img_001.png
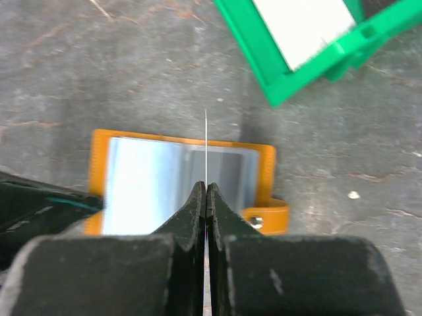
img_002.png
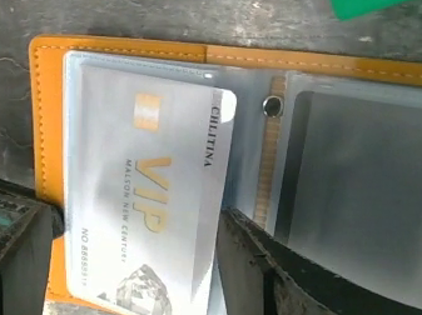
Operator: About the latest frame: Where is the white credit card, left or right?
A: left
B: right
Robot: A
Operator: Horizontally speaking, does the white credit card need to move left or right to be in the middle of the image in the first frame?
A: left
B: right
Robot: A
